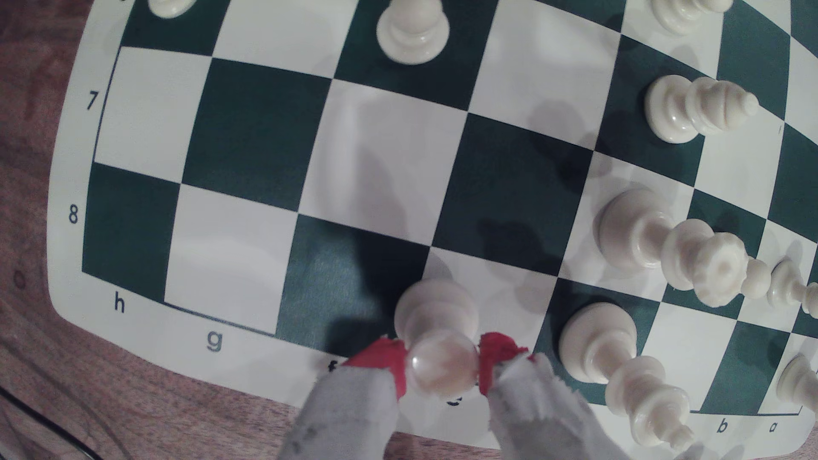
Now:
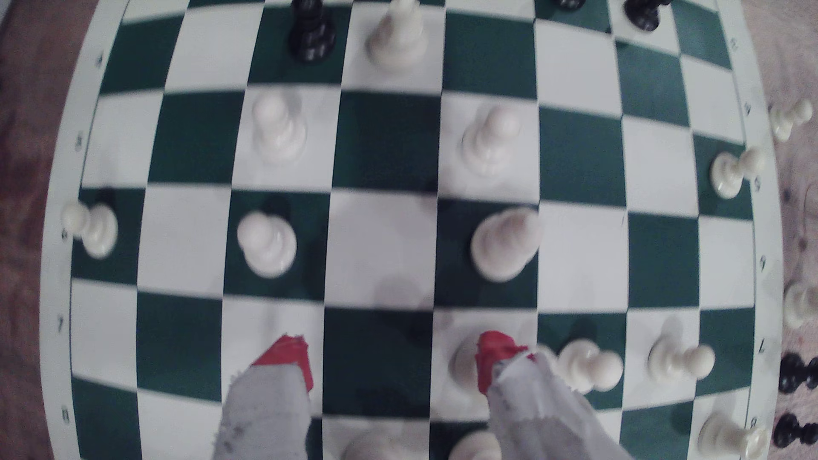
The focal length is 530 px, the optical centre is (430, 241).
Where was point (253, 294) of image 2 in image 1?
[377, 79]
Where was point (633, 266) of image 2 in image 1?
[781, 175]
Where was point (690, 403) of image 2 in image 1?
[787, 335]
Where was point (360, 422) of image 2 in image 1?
[475, 266]
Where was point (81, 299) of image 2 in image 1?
[131, 65]
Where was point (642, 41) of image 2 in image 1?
out of view
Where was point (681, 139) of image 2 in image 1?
out of view
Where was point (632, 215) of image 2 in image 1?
[787, 128]
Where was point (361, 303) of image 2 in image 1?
[515, 119]
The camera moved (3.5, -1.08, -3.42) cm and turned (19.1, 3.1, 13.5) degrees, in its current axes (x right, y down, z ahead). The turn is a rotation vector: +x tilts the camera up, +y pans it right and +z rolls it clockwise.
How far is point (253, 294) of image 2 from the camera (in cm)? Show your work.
Match in image 1: (377, 79)
Lens distortion: too large to triangulate
Depth: about 16.9 cm
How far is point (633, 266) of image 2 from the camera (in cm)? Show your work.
Match in image 1: (781, 175)
Lens distortion: too large to triangulate
Depth: about 18.7 cm
